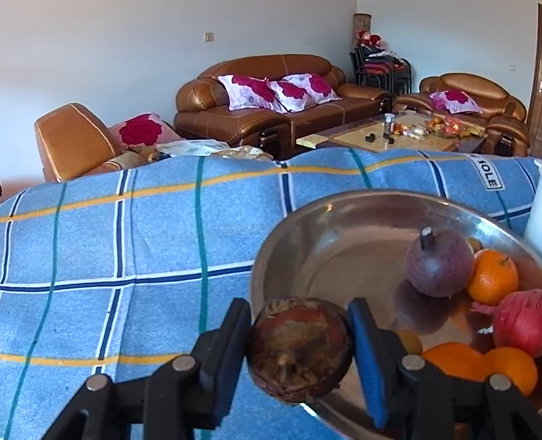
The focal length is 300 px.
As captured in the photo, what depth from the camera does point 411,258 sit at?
19.4cm

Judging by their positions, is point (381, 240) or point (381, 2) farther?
point (381, 2)

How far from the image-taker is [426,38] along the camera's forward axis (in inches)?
120.50

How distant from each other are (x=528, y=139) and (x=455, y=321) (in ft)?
10.345

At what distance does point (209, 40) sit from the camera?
7.771ft

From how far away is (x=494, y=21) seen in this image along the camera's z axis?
2312 mm

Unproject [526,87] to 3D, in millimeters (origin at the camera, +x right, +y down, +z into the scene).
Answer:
(3097, -1722, 2413)

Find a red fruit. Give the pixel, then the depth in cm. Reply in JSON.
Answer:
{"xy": [528, 323], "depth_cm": 12.0}

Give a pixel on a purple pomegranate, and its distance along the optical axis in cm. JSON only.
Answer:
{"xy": [439, 262], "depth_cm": 17.4}

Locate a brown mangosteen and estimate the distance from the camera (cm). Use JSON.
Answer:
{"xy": [301, 353], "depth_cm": 9.2}

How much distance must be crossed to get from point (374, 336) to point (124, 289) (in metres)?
0.212

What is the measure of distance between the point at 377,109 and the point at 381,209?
312.5cm

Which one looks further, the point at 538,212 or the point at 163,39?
the point at 163,39

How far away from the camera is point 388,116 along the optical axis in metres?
1.563

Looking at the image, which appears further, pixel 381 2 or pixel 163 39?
pixel 381 2

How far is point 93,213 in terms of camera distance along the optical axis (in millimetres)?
251

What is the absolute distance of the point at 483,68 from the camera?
2.720m

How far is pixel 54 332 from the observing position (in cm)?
18.6

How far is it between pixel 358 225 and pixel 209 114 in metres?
2.133

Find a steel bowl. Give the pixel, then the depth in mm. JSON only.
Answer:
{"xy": [336, 235], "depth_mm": 242}

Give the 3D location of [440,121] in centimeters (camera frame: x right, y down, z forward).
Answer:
(108.7, -65.8, 165.5)
